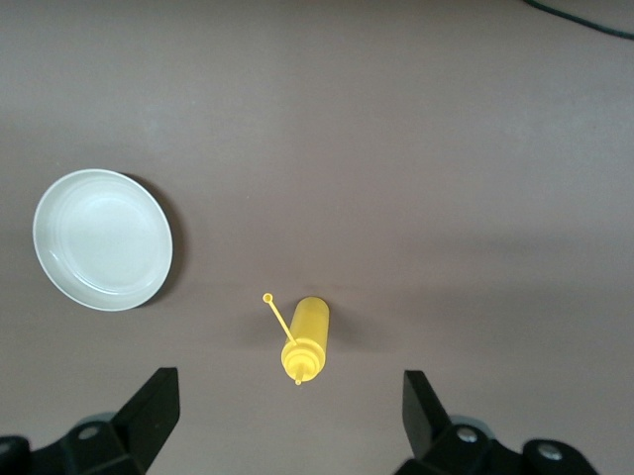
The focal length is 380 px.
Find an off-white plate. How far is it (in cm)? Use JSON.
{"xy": [102, 237], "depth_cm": 53.9}
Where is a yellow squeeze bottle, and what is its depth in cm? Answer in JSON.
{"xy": [304, 348], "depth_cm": 39.8}
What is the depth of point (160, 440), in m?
0.134
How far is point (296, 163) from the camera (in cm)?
50.6
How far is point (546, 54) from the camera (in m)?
0.459
